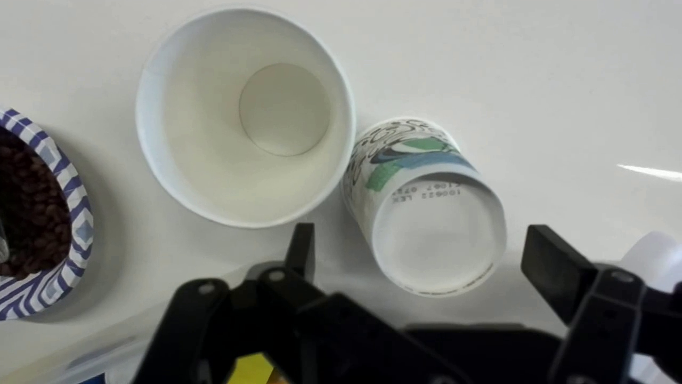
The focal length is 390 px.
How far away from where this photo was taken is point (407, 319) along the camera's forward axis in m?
0.312

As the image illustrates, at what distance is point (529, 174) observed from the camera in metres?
0.281

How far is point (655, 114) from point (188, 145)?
303 mm

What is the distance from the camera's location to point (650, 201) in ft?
0.939

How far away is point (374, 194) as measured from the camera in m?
0.186

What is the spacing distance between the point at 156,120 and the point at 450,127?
18.8 cm

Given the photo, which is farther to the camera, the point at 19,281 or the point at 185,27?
the point at 19,281

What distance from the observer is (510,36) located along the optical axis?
0.257 m

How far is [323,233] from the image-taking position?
0.961 feet

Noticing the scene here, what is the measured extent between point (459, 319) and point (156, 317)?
241 millimetres

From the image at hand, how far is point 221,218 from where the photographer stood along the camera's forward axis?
0.521 feet

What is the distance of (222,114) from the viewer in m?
0.238

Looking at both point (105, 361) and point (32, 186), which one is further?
point (105, 361)

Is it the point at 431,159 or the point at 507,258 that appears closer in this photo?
the point at 431,159

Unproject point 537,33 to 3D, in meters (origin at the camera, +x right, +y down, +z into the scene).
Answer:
(0.127, -0.104, 0.256)

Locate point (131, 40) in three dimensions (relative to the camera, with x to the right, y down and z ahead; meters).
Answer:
(-0.139, -0.100, 0.257)

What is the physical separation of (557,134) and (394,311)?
0.581 feet

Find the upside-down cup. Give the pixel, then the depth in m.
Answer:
[426,213], 0.183 m
